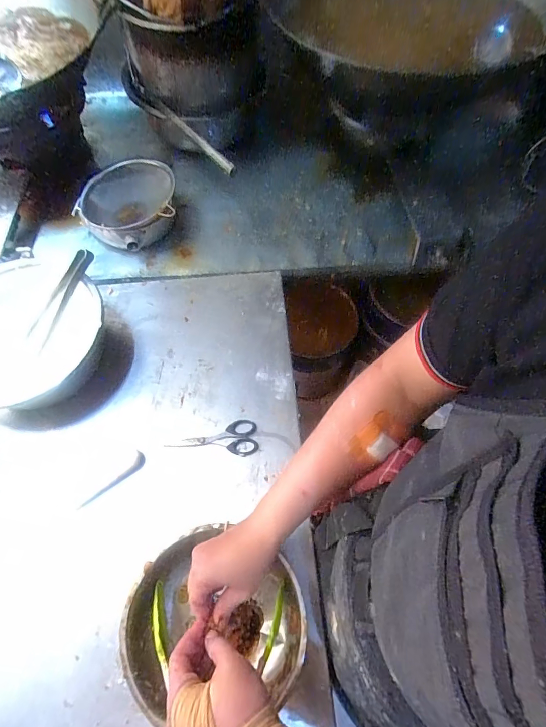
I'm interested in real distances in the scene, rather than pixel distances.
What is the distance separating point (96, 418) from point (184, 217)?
0.484m

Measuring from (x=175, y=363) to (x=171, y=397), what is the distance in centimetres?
6.9

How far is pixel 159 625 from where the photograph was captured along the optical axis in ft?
1.634

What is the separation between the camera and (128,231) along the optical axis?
0.804 metres

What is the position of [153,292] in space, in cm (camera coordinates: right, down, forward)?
(-24.9, -14.9, 82.1)

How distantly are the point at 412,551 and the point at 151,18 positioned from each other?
42.06 inches

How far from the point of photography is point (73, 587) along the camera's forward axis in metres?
0.567

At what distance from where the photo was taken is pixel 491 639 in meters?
0.167

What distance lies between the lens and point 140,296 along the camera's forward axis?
816mm

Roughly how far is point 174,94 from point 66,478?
92.9 cm

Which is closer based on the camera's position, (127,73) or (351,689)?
(351,689)

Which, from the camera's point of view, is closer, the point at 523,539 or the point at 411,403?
the point at 523,539

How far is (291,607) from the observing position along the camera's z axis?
52.5cm

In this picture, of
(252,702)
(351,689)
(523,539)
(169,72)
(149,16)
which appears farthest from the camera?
(169,72)

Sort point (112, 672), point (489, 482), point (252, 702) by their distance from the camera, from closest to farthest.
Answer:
point (489, 482), point (252, 702), point (112, 672)

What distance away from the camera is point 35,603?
0.560 m

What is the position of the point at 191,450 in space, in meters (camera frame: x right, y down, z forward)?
(-0.134, 0.143, 0.649)

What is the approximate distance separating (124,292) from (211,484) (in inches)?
17.69

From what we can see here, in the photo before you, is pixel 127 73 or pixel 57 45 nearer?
pixel 57 45

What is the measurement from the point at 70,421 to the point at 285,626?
478 millimetres

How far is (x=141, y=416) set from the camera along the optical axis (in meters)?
0.691

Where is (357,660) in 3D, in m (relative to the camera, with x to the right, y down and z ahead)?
(0.079, 0.278, 0.370)

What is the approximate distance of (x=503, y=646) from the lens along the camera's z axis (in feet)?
0.523
